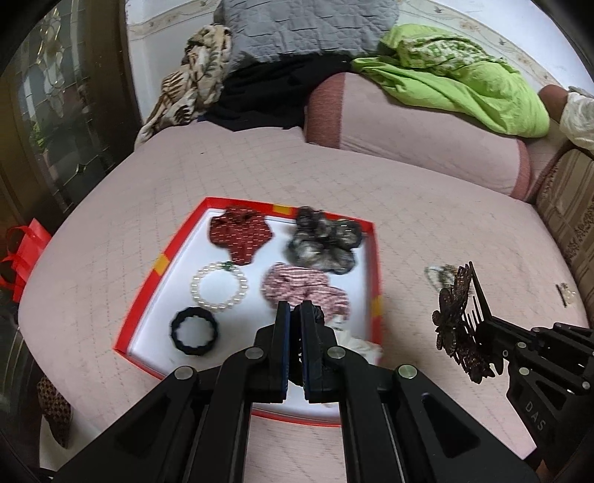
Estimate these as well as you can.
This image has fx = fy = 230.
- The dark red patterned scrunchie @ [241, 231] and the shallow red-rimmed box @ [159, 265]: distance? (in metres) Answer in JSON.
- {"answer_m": 0.115}
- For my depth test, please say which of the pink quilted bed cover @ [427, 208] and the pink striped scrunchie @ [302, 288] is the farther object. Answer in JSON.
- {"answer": "pink quilted bed cover"}
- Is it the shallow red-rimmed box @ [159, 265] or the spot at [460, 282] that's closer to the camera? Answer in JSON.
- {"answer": "spot at [460, 282]"}
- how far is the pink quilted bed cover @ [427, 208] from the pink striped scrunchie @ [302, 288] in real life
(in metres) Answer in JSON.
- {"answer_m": 0.327}
